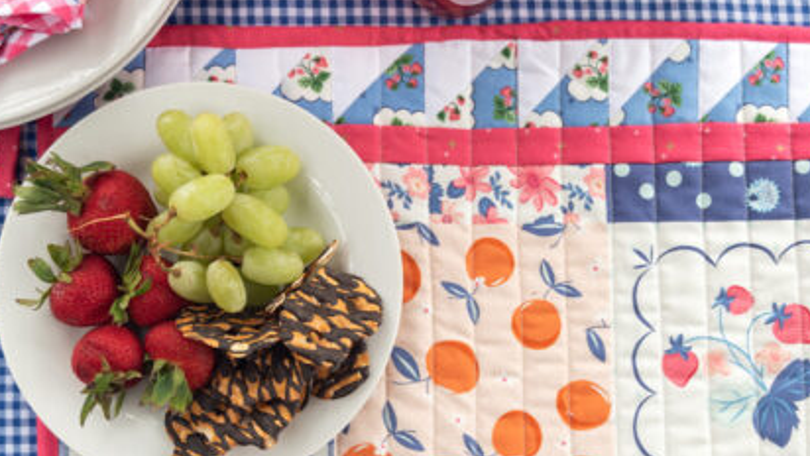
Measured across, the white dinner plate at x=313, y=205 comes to 8 inches.
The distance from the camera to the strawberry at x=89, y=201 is 23 inches.
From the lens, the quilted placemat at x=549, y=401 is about 25 inches away.
